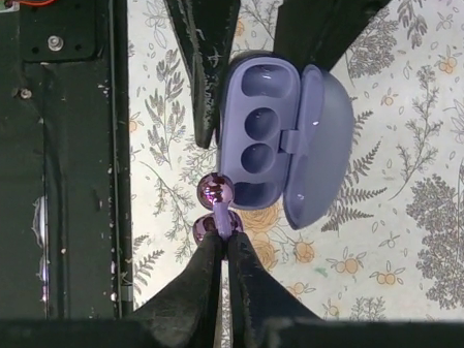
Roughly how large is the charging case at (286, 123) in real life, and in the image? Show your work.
Real span: about 5.6 cm
Endpoints: (272, 203), (296, 68)
Span in the image = sqrt((296 - 272)^2 + (203 - 68)^2) = 137 px
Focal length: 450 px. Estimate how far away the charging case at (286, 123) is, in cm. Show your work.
Depth = focal length * real span / span in the image = 450 * 5.6 / 137 = 18.4 cm
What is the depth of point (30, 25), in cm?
41.3
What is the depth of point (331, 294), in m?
0.400
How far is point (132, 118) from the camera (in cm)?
41.4
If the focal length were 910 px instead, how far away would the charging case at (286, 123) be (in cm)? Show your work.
Depth = focal length * real span / span in the image = 910 * 5.6 / 137 = 37.2 cm
